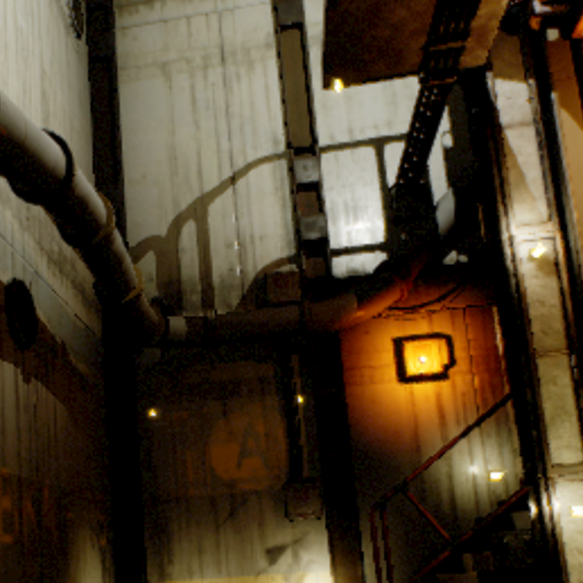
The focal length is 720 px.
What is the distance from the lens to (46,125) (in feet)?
34.2

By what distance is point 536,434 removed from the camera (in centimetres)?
903

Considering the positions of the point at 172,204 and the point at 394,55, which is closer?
the point at 394,55

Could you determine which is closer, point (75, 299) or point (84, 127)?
point (75, 299)

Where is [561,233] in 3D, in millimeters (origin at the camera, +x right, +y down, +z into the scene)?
(3240, -586, 9908)

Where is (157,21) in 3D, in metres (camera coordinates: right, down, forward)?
(-2.58, -4.78, 14.27)

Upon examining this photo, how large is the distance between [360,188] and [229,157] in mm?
2326

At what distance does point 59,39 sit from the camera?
39.1 feet

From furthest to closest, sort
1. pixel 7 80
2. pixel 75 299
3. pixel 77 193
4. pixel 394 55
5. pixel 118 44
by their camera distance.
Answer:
1. pixel 118 44
2. pixel 75 299
3. pixel 394 55
4. pixel 7 80
5. pixel 77 193

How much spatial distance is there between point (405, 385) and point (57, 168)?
284 inches

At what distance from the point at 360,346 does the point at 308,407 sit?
1301 mm

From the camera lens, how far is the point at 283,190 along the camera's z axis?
13.1m

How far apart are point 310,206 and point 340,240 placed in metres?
0.77

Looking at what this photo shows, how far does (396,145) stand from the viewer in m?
13.3

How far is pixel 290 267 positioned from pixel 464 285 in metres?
2.79

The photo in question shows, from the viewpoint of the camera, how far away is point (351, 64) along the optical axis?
9864mm

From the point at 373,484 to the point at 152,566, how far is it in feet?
12.3

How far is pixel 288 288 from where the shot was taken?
12244 millimetres

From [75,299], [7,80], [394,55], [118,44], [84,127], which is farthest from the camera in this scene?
[118,44]

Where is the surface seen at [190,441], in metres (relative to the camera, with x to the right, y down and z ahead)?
(-1.66, 2.48, 11.57)

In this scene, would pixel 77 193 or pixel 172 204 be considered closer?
pixel 77 193

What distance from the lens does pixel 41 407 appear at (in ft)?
27.5

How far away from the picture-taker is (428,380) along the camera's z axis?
11.9 metres
